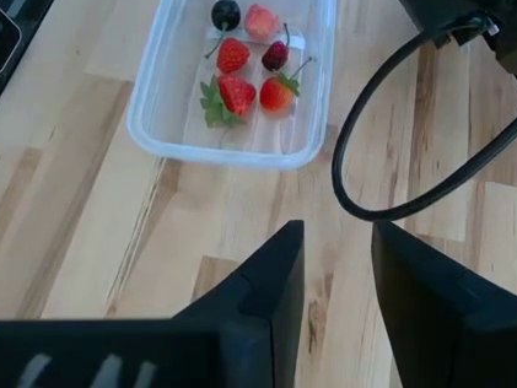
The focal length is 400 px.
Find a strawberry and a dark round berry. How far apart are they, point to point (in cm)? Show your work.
Strawberry: at (229, 93), depth ≈ 29.1 cm
Dark round berry: at (226, 12), depth ≈ 31.8 cm
Difference in the image plane ≈ 7.1 cm
Depth difference = 31.8 − 29.1 = 2.7 cm
Straight-line distance = √(difference in the image plane² + depth difference²) = √(7.1² + 2.7²) = 7.6 cm
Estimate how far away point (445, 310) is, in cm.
6.2
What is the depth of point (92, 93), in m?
0.302
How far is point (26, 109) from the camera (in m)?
0.294
